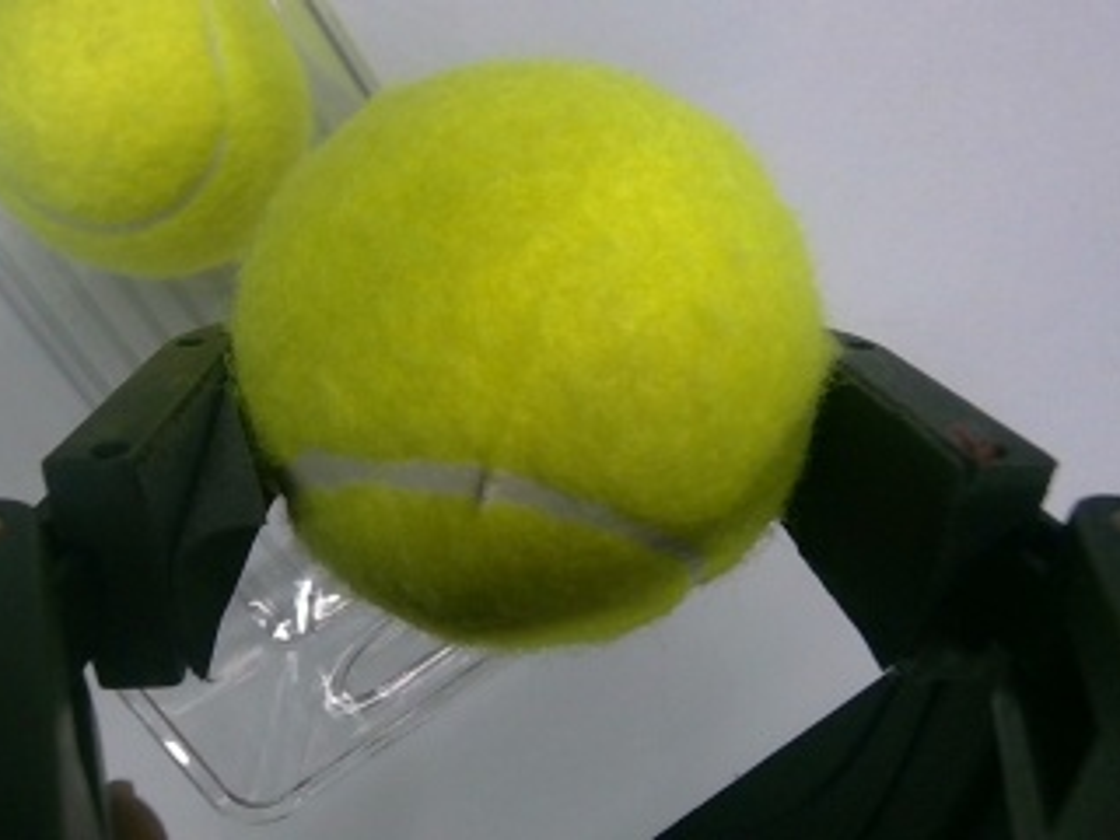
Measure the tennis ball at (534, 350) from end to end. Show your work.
Physical span ~ 5.6 cm
Edge pixels: (418, 86), (652, 618)
Apparent span = sqrt((652 - 418)**2 + (618 - 86)**2) = 581 px
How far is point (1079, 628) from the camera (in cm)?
6.3
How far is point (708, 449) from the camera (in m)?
0.06
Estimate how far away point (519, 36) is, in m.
0.20
